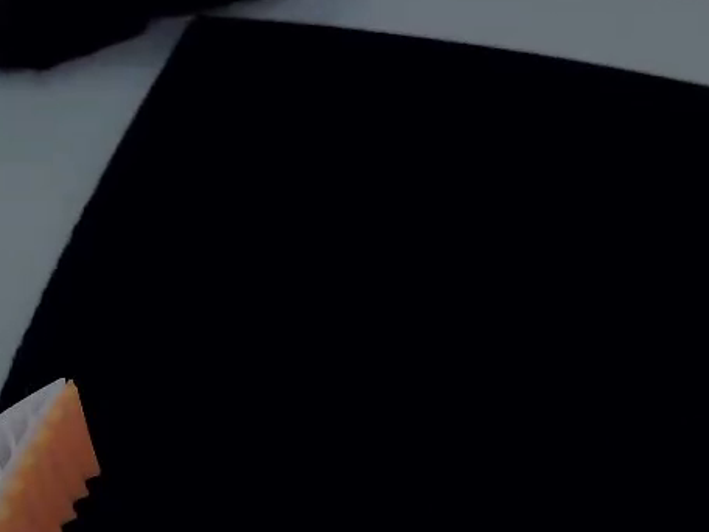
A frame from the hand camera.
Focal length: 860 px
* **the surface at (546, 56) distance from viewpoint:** 79.4 cm
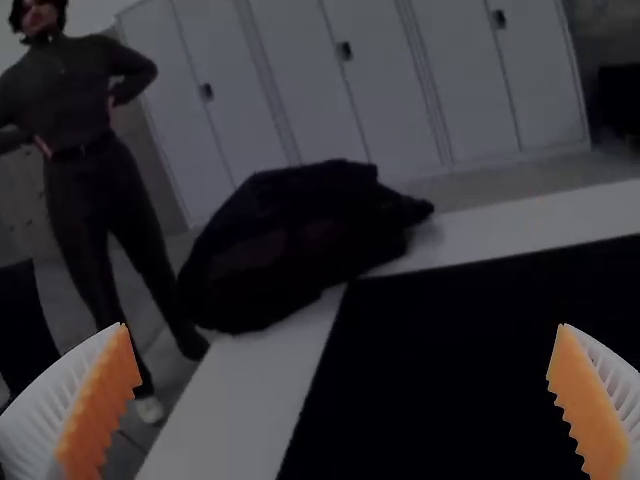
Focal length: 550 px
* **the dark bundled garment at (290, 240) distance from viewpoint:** 81.9 cm
